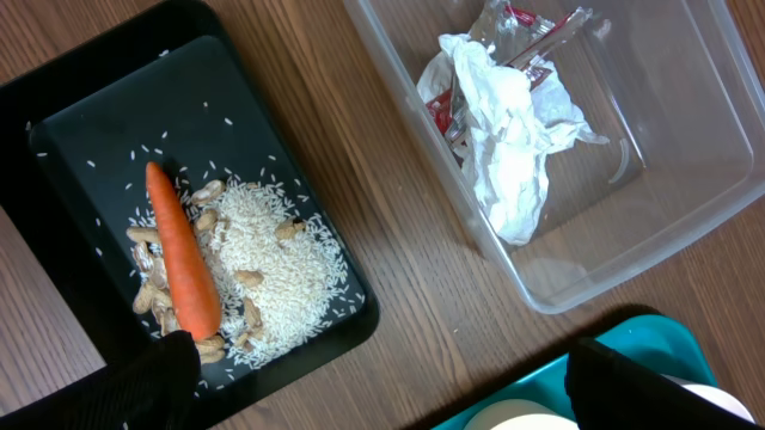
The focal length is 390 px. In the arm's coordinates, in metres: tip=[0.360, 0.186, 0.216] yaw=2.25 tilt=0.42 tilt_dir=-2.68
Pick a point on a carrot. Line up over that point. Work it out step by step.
Carrot: pixel (189, 280)
Where the gripper would land: (356, 245)
Offset right in the picture ≈ -0.121 m
Offset up in the picture ≈ -0.022 m
Picture right, in the arm's axes = (cos(yaw), sin(yaw)) = (cos(2.25), sin(2.25)) = (-0.628, 0.778)
Picture up, in the arm's axes = (-sin(yaw), cos(yaw)) = (-0.778, -0.628)
Move = offset right · picture right + offset up · picture up = -0.121 · (-0.628, 0.778) + (-0.022) · (-0.778, -0.628) = (0.093, -0.080) m
Goal = tip + move = (0.360, 0.186) + (0.093, -0.080) = (0.453, 0.106) m
Distance to move = √(0.093² + (-0.080)²) = 0.123 m
Already lined up (within 0.02 m)? 0.123 ≥ 0.02, so no
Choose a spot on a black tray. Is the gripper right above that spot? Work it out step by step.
Black tray: pixel (93, 106)
Where the gripper would land: (356, 245)
Offset right in the picture ≈ -0.199 m
Offset up in the picture ≈ 0.105 m
Picture right, in the arm's axes = (cos(yaw), sin(yaw)) = (cos(2.25), sin(2.25)) = (-0.628, 0.778)
Picture up, in the arm's axes = (-sin(yaw), cos(yaw)) = (-0.778, -0.628)
Move = offset right · picture right + offset up · picture up = -0.199 · (-0.628, 0.778) + 0.105 · (-0.778, -0.628) = (0.043, -0.221) m
Goal = tip + move = (0.360, 0.186) + (0.043, -0.221) = (0.403, -0.035) m
Distance to move = √(0.043² + (-0.221)²) = 0.225 m
Lined up (within 0.02 m)? 0.225 ≥ 0.02, so no
